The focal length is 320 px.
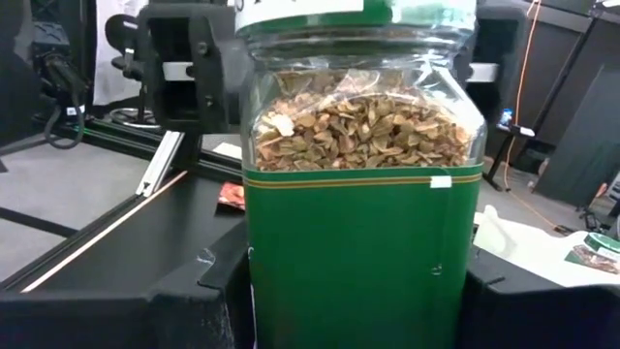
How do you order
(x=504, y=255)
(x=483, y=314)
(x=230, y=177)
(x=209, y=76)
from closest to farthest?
(x=483, y=314)
(x=209, y=76)
(x=504, y=255)
(x=230, y=177)

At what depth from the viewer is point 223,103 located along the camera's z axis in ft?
0.497

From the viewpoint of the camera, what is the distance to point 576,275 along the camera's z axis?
410mm

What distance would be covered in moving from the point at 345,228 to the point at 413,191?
1.6cm

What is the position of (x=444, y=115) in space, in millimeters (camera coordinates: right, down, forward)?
(28, -12, 64)

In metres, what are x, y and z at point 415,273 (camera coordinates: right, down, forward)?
(0.023, 0.022, 0.067)

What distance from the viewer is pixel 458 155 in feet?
0.213

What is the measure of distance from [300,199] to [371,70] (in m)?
0.032

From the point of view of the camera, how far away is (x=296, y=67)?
2.72 inches

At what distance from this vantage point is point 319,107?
0.065 meters

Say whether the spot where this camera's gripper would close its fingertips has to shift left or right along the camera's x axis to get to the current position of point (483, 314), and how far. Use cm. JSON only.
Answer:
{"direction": "right", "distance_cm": 2.4}

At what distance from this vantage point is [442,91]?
6.7 cm

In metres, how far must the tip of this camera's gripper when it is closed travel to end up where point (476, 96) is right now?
0.108

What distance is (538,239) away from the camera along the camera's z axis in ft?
1.437

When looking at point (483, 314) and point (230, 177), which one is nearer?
point (483, 314)

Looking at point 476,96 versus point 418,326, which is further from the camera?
point 476,96

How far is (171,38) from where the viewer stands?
0.151 m

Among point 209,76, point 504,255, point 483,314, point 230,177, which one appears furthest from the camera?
point 230,177

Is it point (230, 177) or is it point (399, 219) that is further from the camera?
point (230, 177)

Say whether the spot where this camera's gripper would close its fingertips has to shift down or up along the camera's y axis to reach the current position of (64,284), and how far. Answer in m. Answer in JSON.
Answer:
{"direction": "down", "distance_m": 0.102}

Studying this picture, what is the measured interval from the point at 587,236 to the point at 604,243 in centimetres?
2.2

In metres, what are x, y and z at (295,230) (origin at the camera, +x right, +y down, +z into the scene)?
(-0.002, 0.012, 0.066)

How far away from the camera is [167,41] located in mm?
152

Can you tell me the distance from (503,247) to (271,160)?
0.502 meters

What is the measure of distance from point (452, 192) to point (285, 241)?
37 mm

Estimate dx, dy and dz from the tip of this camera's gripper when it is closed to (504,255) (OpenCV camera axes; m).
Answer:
(0.278, 0.103, 0.340)

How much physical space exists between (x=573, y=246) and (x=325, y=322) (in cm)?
53.6
